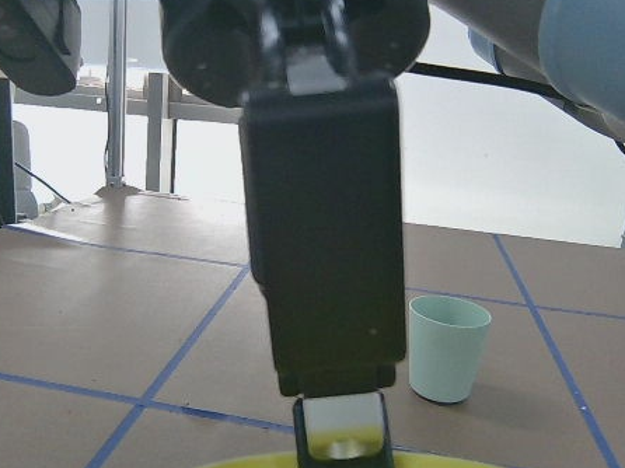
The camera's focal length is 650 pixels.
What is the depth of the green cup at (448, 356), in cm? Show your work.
Physical size ≈ 10.1 cm
Endpoints: (447, 403), (450, 297)
Size in the image = √((450 − 447)² + (403 − 297)²) = 106 px
Distance from the camera = focal length × physical size ÷ size in the image = 650 × 10.1 ÷ 106 = 61.9 cm
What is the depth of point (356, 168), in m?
0.12
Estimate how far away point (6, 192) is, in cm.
113.4
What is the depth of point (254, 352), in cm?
69.0
